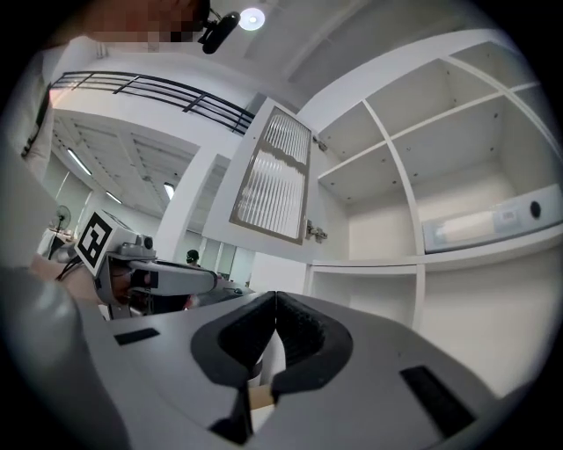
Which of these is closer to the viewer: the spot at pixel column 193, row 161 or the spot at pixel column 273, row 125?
Going with the spot at pixel column 273, row 125.
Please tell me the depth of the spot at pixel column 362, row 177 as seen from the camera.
42.2 cm, roughly.
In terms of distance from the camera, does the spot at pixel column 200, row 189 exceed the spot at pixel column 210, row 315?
Yes.
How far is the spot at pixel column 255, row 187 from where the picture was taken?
33.5 cm or so.
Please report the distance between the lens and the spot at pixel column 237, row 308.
Maybe 7.5 cm.
